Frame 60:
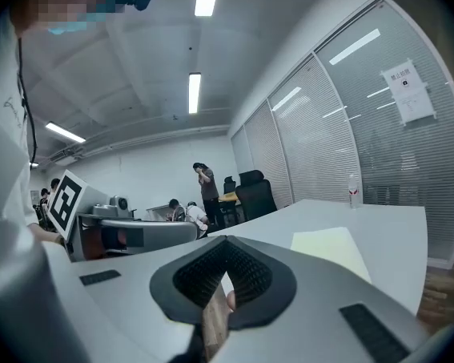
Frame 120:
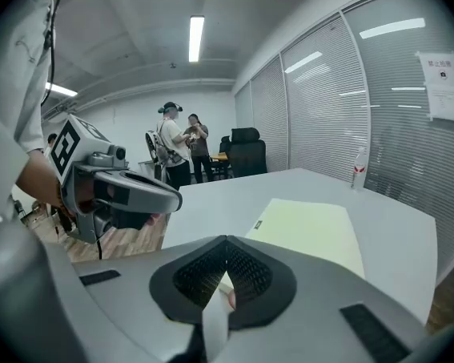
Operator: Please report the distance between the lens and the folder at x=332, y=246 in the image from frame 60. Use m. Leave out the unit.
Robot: 0.31
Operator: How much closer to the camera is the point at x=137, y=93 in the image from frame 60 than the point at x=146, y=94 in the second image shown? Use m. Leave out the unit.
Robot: 0.45
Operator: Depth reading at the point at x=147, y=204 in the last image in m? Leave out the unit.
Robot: 0.12
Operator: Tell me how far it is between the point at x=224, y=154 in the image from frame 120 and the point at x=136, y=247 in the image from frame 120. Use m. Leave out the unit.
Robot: 2.03
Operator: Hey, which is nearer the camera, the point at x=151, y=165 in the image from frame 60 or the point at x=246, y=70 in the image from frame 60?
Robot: point at x=246, y=70 in the image from frame 60
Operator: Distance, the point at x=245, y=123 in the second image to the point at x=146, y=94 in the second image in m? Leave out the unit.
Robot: 2.98
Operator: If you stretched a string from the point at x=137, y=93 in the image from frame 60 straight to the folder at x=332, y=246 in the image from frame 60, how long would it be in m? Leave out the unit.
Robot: 4.03
